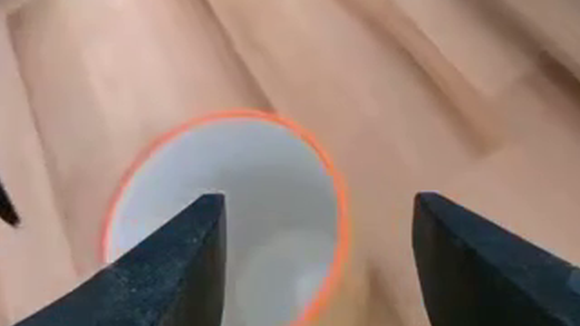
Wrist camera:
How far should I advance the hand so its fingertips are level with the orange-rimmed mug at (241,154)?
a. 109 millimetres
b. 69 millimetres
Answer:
a
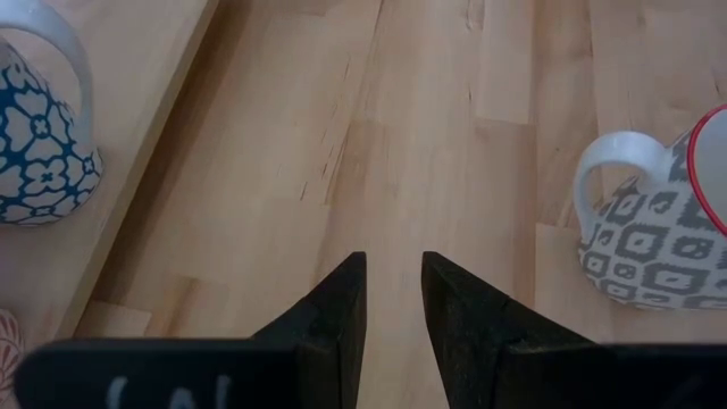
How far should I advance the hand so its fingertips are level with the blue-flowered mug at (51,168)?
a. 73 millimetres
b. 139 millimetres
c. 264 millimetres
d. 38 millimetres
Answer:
a
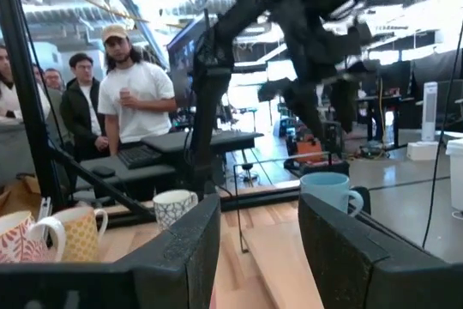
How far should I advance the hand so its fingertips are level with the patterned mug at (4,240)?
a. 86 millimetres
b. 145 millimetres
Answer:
b
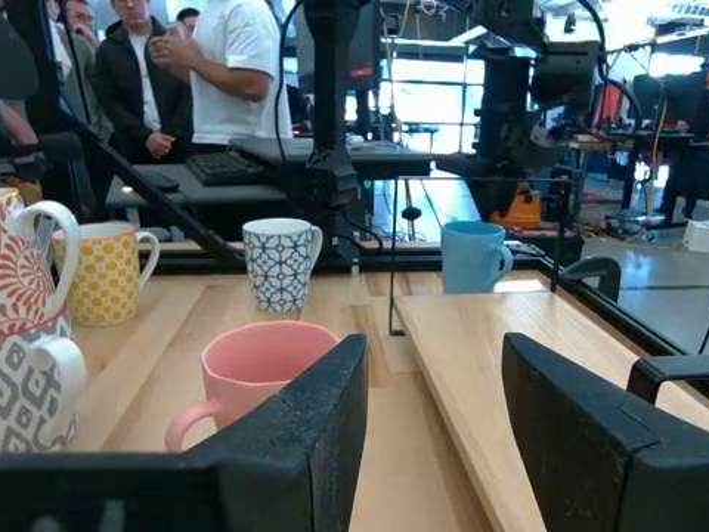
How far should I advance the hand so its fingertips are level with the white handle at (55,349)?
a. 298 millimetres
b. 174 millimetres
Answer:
b
